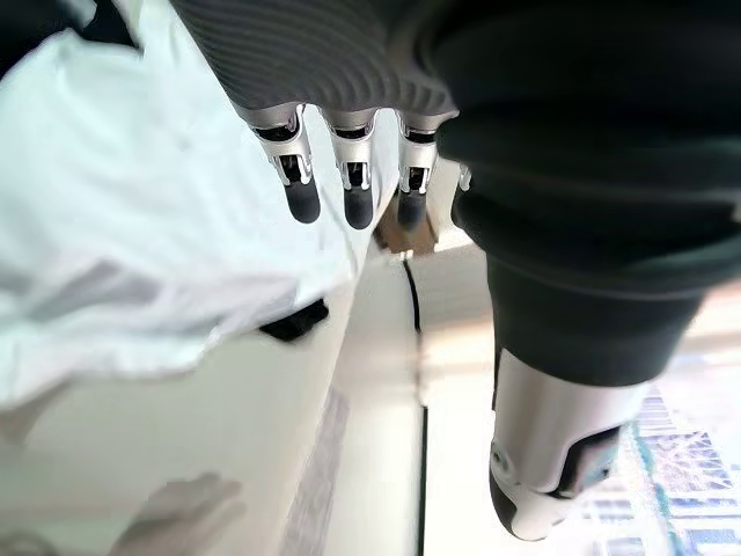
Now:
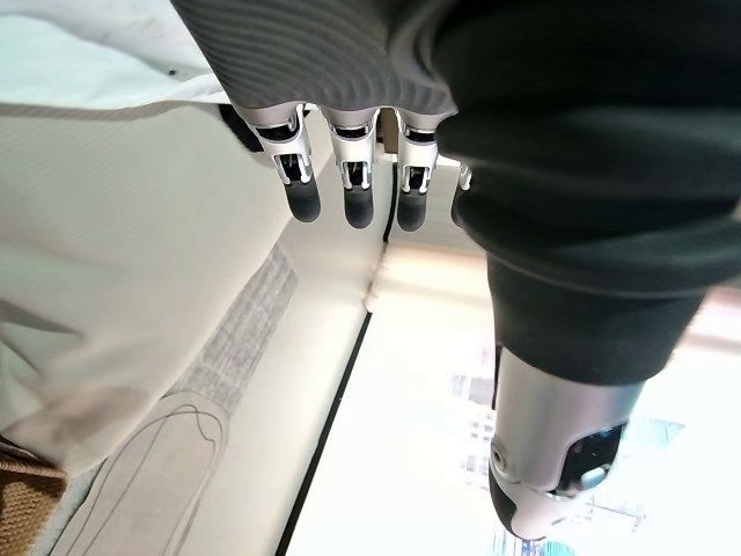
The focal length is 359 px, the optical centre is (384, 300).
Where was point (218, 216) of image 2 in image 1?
[276, 409]
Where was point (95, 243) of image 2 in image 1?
[181, 487]
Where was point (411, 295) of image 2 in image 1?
[461, 375]
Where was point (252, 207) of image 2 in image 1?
[302, 385]
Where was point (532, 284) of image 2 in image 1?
on the gripper
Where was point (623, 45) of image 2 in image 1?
on the gripper
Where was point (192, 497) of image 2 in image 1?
out of view
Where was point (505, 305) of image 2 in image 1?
on the gripper
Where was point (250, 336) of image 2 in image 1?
[318, 475]
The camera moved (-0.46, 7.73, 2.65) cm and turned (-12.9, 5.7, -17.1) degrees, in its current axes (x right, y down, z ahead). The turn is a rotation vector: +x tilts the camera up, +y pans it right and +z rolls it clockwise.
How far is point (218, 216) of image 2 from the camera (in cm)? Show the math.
Match in image 1: (276, 409)
Lens distortion: small
Without the rotation = (276, 409) rotated by (12.9, -5.7, 17.1) degrees = (224, 287)
Parallax in y = 287 - 216 = 71 px
Pixels from centre = 287 - 300 = -13 px
Depth = (focal length × move down - pixels from centre × move ahead) / parallax = (359 × 7.73 - (-13) × 2.65) / 71 = (2775.07 - (-34.45)) / 71 = 2809.52 / 71 = 39.6 cm
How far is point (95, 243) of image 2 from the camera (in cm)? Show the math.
Match in image 1: (181, 487)
Lens distortion: small
Without the rotation = (181, 487) rotated by (12.9, -5.7, 17.1) degrees = (112, 333)
Parallax in y = 333 - 243 = 90 px
Pixels from centre = 333 - 300 = 33 px
Depth = (focal length × move down - pixels from centre × move ahead) / parallax = (359 × 7.73 - 33 × 2.65) / 90 = (2775.07 - 87.45) / 90 = 2687.62 / 90 = 29.9 cm
